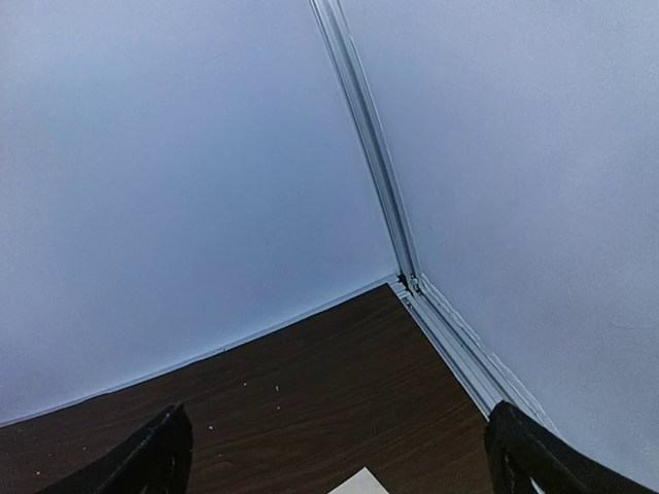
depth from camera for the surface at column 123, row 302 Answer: 521 mm
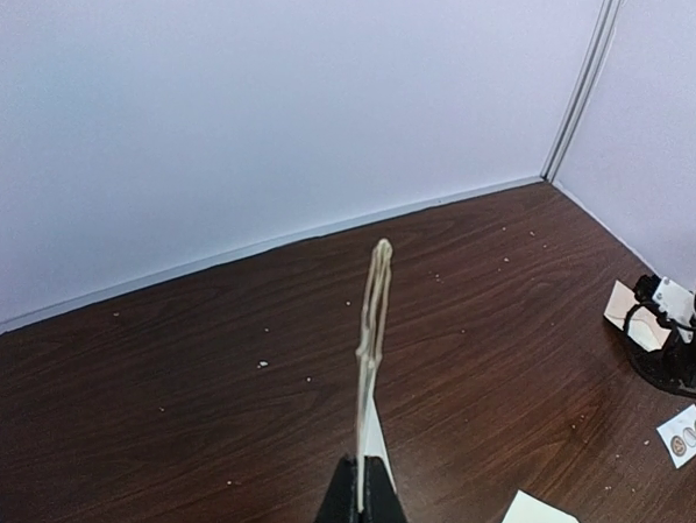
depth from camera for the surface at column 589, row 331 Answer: 506 mm
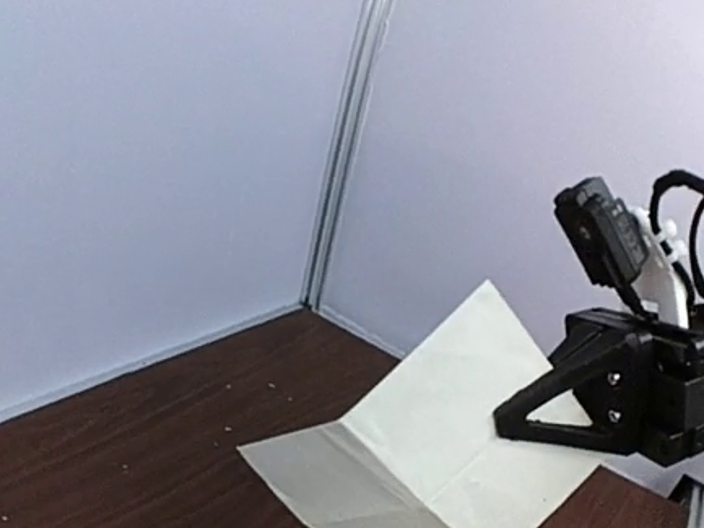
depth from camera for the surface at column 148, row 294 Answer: 696 mm
